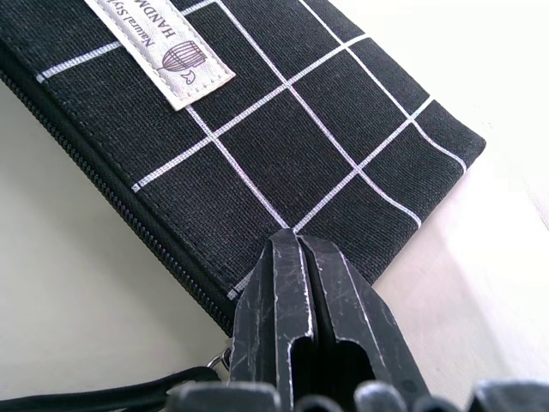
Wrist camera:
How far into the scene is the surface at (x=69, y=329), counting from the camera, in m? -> Roughly 0.089 meters from the viewpoint.
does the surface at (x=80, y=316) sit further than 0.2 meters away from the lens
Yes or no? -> no
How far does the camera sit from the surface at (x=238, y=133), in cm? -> Approximately 10.8 centimeters.
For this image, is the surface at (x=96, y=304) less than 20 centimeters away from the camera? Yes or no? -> yes
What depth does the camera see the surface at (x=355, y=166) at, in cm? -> 12.0 centimeters from the camera.
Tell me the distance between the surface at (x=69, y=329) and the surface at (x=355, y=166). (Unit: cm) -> My estimate is 10.0 centimeters.
